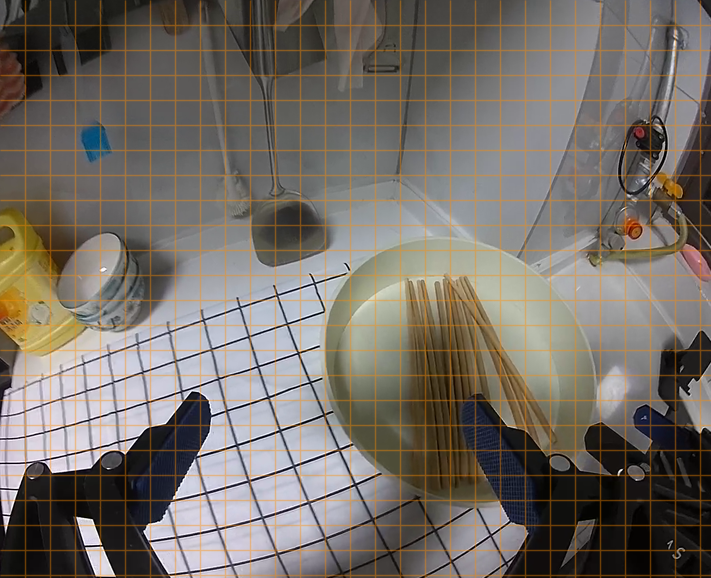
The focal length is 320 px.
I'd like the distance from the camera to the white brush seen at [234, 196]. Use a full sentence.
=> From the lens, the white brush seen at [234, 196] is about 392 mm away.
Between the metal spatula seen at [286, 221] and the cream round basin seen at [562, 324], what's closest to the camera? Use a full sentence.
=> In the comparison between the metal spatula seen at [286, 221] and the cream round basin seen at [562, 324], the closer to the camera is the cream round basin.
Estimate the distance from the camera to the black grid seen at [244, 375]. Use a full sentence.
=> The black grid seen at [244, 375] appears at a camera distance of 318 mm.
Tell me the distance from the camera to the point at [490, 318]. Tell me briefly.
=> The camera depth at the point at [490, 318] is 359 mm.
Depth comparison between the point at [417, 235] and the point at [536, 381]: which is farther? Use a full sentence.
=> Comparing the point at [417, 235] with the point at [536, 381], the object at greater depth is the point at [417, 235].
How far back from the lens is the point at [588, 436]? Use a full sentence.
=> Measured from the camera, the point at [588, 436] is 126 mm away.
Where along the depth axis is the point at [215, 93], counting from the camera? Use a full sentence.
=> The picture puts the point at [215, 93] at a depth of 289 mm.
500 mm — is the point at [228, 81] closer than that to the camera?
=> yep
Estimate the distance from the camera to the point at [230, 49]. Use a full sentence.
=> In this image, the depth of the point at [230, 49] is roughly 261 mm.
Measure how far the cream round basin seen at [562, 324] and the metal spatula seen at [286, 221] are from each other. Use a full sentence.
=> A string stretched from the cream round basin seen at [562, 324] to the metal spatula seen at [286, 221] would measure 363 mm.
